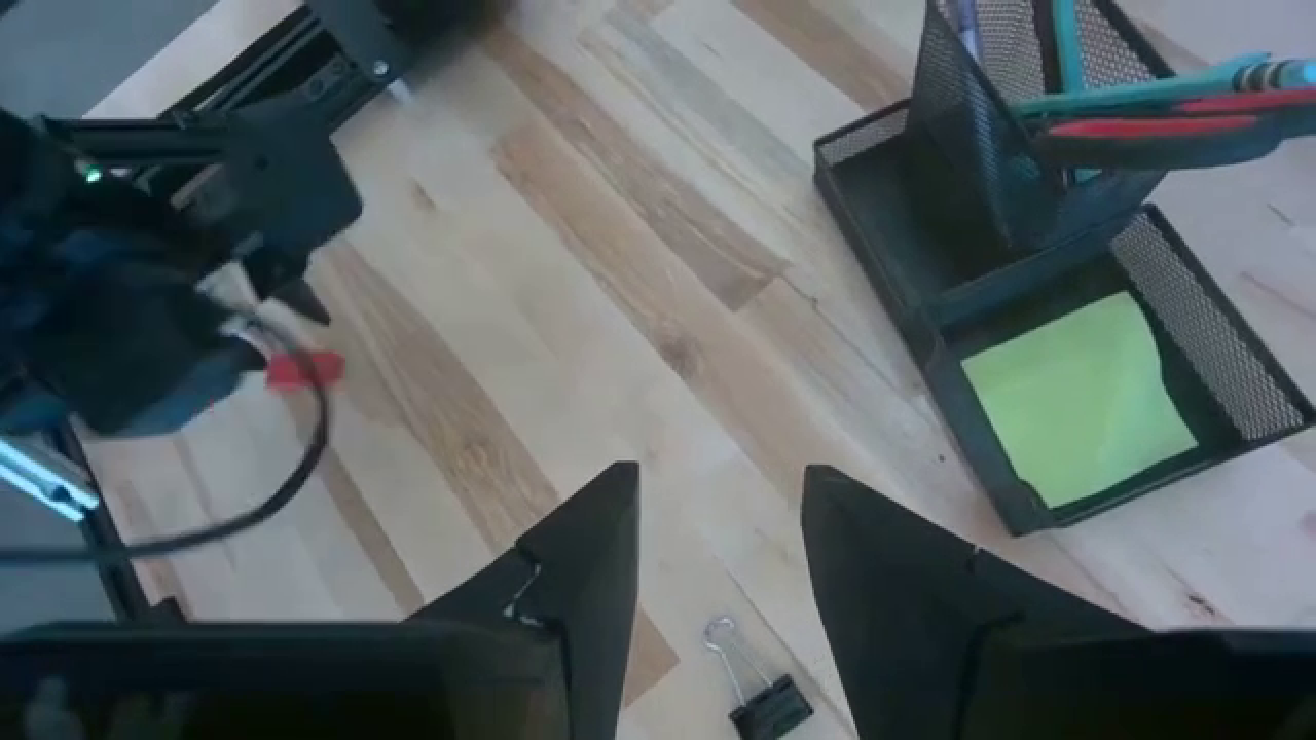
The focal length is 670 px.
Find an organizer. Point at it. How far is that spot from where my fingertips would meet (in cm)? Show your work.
Where the fingertips would meet: at (724, 486), depth ~ 10.9 cm
Organizer: at (994, 247), depth ~ 30.9 cm
Ahead = object depth - fingertip depth = 30.9 - 10.9 = 20.0 cm
Right of the fingertips ~ 14.5 cm
Down from the fingertips ~ -7.7 cm
Straight-line distance = sqrt(ahead**2 + right**2 + down**2) = sqrt(20.0**2 + 14.5**2 + (-7.7)**2) = 25.9 cm
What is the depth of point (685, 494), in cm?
33.5
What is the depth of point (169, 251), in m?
0.262
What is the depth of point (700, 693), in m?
0.309
